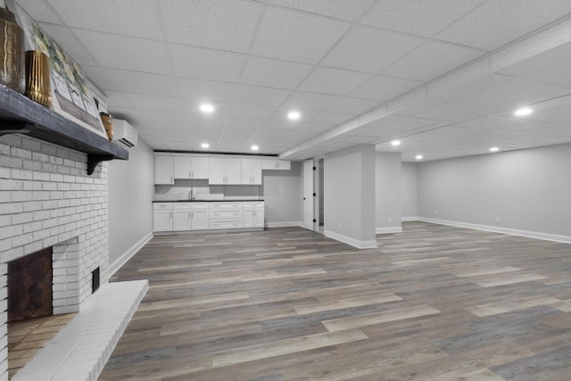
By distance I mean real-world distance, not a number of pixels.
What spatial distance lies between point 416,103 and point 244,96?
191 centimetres

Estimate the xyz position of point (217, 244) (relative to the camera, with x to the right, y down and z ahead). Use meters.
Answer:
(-1.54, 1.21, 5.82)

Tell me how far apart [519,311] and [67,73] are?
15.1 ft

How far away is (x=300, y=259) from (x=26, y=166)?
12.3ft

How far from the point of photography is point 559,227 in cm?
597

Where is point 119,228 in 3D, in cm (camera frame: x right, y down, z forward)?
(-263, 61, 410)

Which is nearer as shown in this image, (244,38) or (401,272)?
(244,38)

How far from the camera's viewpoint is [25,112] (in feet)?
3.85

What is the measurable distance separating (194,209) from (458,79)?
6.50m

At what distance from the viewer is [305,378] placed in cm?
167

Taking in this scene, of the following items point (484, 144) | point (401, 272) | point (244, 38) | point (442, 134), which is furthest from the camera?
point (484, 144)

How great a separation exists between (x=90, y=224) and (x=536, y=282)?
5.39 metres

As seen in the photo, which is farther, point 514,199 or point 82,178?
point 514,199

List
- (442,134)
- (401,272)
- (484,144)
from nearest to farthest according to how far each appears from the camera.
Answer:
(401,272) < (442,134) < (484,144)

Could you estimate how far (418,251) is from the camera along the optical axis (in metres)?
5.14

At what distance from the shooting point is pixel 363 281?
345cm

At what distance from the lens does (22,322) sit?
83.7 inches

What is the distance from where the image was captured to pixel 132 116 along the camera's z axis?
3744 mm

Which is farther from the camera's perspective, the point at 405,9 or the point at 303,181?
the point at 303,181

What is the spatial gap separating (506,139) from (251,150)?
584 centimetres

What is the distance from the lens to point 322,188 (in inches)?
310

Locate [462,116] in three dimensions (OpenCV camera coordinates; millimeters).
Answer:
(2375, -993, 3459)

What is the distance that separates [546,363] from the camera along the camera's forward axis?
1829 millimetres
